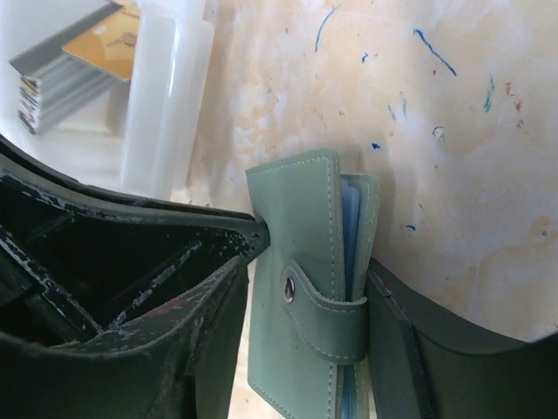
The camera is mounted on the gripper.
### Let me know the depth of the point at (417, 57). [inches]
Approx. 5.1 in

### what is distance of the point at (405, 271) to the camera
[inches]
Approx. 5.4 in

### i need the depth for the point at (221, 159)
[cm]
Approx. 22.2 cm

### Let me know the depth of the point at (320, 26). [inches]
Approx. 6.4 in

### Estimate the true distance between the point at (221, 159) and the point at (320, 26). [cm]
Approx. 9.3 cm

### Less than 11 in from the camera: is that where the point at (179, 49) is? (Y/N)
Y

